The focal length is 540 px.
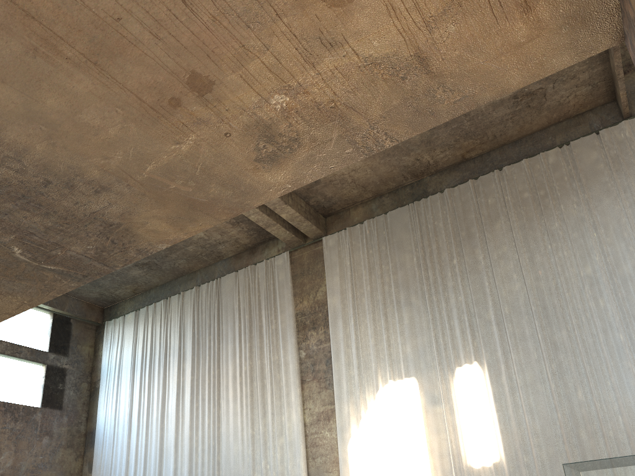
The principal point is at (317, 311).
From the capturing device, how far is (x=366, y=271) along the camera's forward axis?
1330 centimetres

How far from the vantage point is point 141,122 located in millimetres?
3560

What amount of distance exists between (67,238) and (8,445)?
1327 centimetres

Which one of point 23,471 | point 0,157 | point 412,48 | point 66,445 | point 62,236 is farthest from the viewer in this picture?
point 66,445

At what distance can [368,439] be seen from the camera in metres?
12.0

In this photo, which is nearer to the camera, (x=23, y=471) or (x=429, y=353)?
(x=429, y=353)

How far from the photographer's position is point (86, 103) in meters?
3.38

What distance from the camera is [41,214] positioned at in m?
4.42

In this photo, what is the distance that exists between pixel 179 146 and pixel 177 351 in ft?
42.5

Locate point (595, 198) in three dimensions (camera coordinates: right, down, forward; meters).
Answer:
(5.54, -2.26, 10.87)

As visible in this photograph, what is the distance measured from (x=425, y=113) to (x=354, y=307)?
9646mm

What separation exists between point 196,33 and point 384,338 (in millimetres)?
9961

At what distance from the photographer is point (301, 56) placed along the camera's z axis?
10.4ft

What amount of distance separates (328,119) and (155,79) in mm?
1120

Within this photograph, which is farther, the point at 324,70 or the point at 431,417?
the point at 431,417

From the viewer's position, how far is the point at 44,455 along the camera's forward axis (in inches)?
639

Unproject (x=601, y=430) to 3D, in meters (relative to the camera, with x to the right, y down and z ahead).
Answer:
(5.03, 2.10, 9.64)

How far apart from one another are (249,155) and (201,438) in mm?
11864

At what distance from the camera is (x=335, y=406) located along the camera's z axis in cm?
1269

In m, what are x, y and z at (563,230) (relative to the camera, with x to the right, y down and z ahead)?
(4.99, -1.65, 11.02)

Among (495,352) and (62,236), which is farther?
(495,352)

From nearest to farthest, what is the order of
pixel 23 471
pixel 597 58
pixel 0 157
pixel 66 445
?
1. pixel 0 157
2. pixel 597 58
3. pixel 23 471
4. pixel 66 445

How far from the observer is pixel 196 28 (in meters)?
2.95
